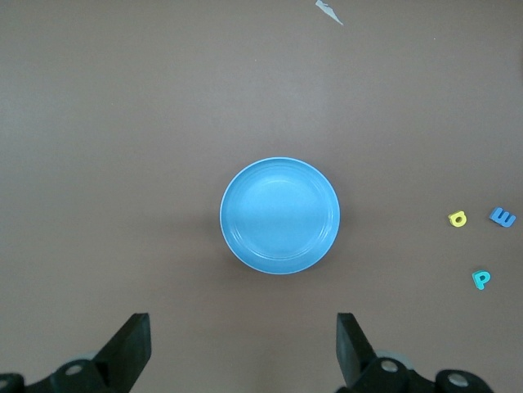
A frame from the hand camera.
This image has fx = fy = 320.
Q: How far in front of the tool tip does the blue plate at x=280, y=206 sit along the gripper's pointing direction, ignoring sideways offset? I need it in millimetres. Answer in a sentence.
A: Along the tool axis, the blue plate at x=280, y=206 sits beyond the tool tip by 376 mm.
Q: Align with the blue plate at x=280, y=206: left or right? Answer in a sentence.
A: The lateral correction needed for the blue plate at x=280, y=206 is to the right.
